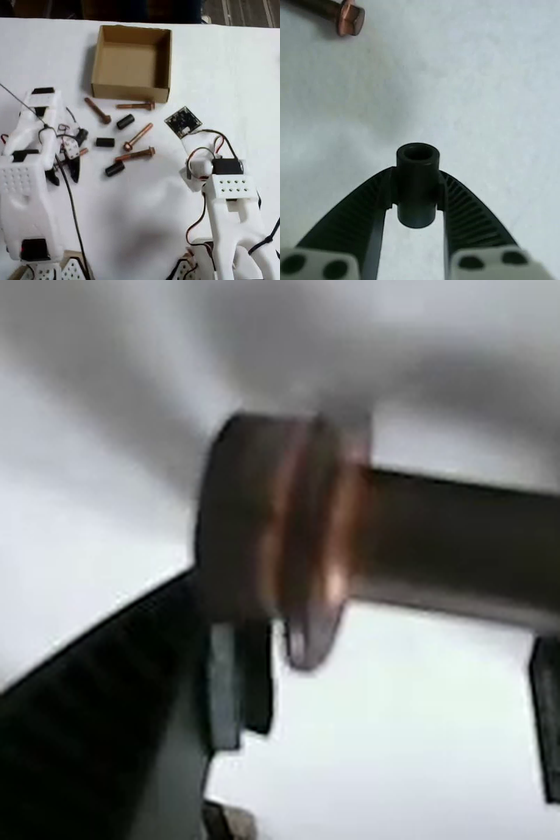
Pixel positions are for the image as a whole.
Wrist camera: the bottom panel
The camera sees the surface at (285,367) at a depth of 10.5cm.
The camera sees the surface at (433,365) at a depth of 9.7cm.
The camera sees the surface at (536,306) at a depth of 8.6cm.
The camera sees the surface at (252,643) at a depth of 12.3cm.
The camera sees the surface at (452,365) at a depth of 9.6cm.
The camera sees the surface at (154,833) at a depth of 10.5cm.
